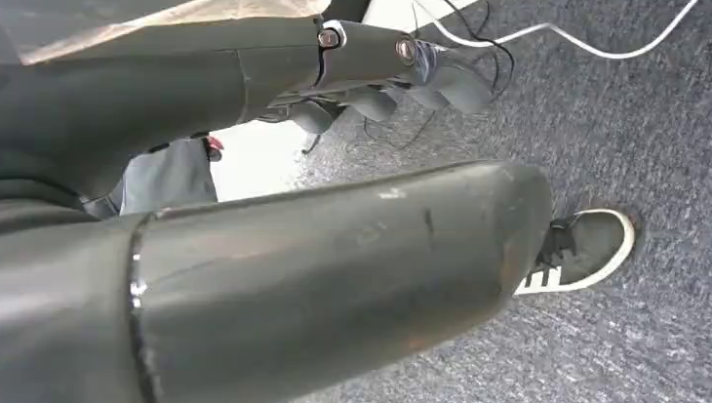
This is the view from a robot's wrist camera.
Is point [542, 297] more remote from the camera than point [656, 205]? Answer yes or no.
Yes
Who's closer to the camera, point [581, 353] or point [383, 128]?
Of the two, point [581, 353] and point [383, 128], the one nearest the camera is point [581, 353].
Measure point [383, 128] to the shoe at [580, 250], straight line.
Point [383, 128] and the shoe at [580, 250] sit about 60.1 centimeters from each other.
Would point [610, 147] be farther from the viewpoint than point [662, 232]? Answer yes or no.
Yes
Along the viewing direction, how far away is the shoe at [580, 250]?
From where the picture was taken, the shoe at [580, 250] is about 52.5 centimeters away.
